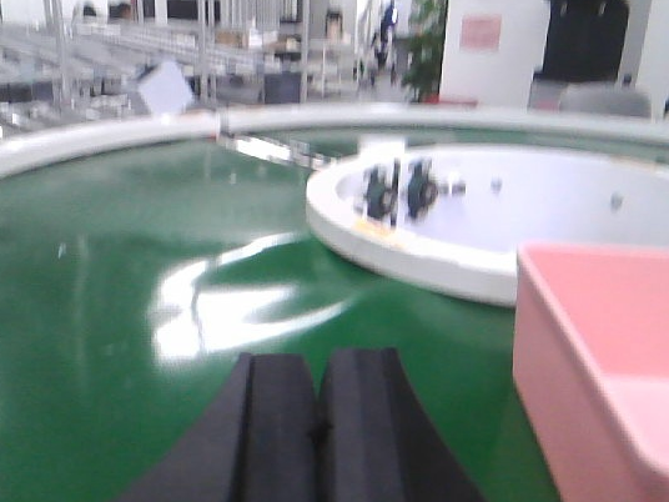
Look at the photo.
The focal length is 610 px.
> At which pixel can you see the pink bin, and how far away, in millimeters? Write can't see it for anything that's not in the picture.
[632, 388], 466 millimetres
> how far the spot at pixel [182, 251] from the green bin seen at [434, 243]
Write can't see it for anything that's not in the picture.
can't see it
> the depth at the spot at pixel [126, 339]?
510 millimetres
